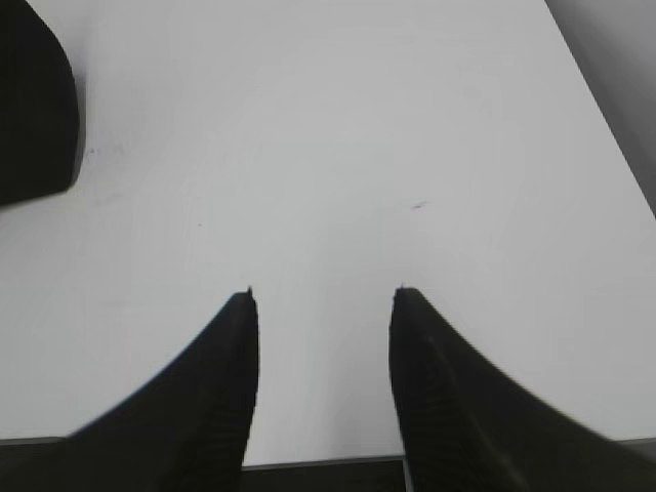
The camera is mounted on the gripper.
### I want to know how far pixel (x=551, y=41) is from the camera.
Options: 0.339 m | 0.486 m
0.486 m

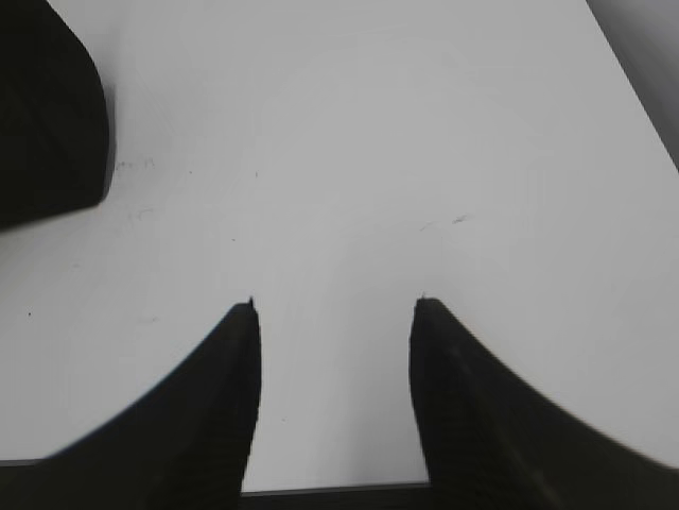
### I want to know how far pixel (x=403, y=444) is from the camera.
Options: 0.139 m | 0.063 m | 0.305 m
0.305 m

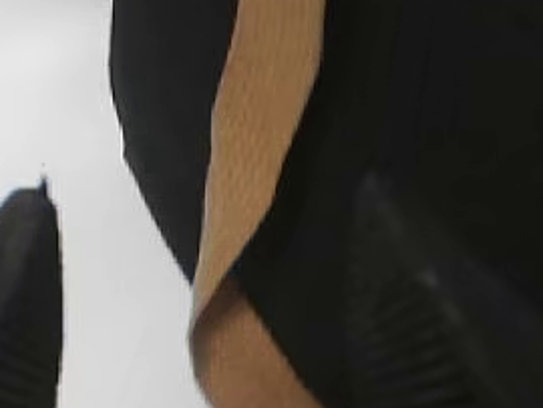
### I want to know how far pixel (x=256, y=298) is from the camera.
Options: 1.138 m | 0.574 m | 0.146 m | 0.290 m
0.290 m

